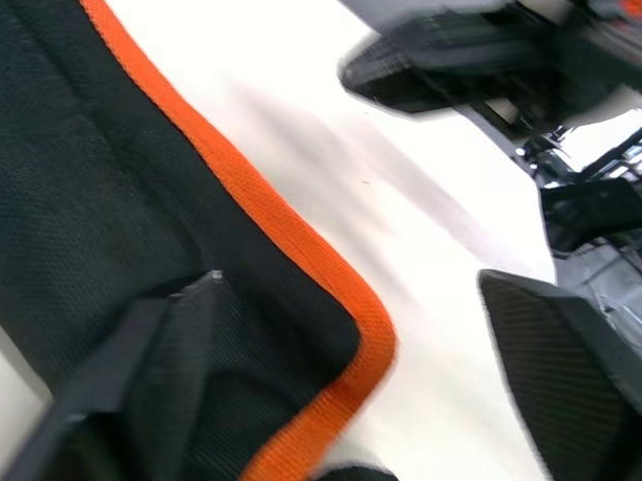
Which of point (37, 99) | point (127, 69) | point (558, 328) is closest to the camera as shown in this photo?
point (558, 328)

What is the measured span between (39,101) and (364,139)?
202 mm

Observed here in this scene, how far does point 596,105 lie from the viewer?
14.4cm

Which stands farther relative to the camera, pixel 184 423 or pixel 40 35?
pixel 40 35

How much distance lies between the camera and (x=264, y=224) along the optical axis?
0.12 meters

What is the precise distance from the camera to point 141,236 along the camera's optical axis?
91mm

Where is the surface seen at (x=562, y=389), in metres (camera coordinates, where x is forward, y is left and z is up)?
(0.063, -0.037, -0.023)

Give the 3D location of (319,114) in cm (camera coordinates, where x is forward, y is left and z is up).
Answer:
(25.0, 0.1, 7.6)

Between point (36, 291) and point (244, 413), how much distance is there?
0.04 meters

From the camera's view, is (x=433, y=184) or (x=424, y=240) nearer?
(x=424, y=240)

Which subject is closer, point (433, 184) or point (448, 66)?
point (448, 66)

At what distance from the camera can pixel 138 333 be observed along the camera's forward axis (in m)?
0.06

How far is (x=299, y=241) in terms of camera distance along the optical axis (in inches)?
5.08

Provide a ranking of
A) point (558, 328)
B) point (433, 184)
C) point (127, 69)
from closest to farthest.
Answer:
point (558, 328)
point (127, 69)
point (433, 184)

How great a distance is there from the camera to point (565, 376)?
6.3cm

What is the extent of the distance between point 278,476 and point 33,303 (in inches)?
2.22

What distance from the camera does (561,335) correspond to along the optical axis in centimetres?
6.4

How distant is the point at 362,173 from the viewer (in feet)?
0.78

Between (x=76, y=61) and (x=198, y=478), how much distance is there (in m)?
0.11

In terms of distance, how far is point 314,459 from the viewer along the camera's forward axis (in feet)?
0.29

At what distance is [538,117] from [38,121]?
0.522ft

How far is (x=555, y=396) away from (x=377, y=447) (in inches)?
2.54

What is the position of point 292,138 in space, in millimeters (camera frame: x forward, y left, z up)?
(212, 15, 52)
